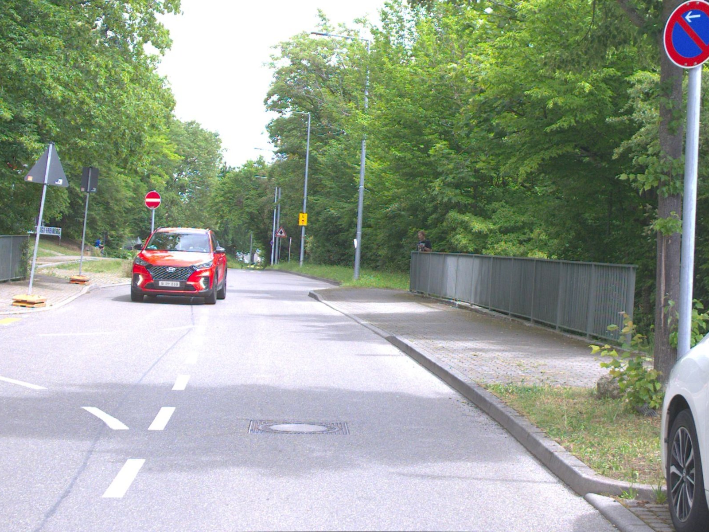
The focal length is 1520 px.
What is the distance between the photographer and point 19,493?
881cm

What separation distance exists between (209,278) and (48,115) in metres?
4.96

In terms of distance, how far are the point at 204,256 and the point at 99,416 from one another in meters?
20.9

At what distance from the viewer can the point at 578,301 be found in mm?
23478

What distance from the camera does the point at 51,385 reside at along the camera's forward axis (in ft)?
48.5

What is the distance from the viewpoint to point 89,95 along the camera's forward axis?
3374cm

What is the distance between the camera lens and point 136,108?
34322 mm

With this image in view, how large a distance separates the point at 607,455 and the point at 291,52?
68.8 metres

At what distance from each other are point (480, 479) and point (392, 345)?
11.6 metres

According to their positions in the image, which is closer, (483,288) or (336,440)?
(336,440)

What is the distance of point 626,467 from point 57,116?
25.5 meters

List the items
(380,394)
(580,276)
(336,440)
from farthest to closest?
(580,276) > (380,394) > (336,440)

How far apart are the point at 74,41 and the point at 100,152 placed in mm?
6950

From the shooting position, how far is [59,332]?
21.6 metres

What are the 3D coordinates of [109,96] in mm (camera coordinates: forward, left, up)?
(34530, 5573, 3832)

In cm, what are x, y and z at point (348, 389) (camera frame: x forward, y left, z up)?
(1518, 5, -123)

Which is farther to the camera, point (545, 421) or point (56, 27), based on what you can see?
point (56, 27)

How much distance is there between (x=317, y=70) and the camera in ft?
252

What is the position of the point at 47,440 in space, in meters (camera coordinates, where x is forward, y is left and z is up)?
(11.15, 2.26, -1.27)

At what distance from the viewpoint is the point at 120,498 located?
8.87 m

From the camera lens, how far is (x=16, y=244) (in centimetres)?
3470

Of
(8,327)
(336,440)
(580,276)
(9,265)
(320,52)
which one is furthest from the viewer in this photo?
(320,52)
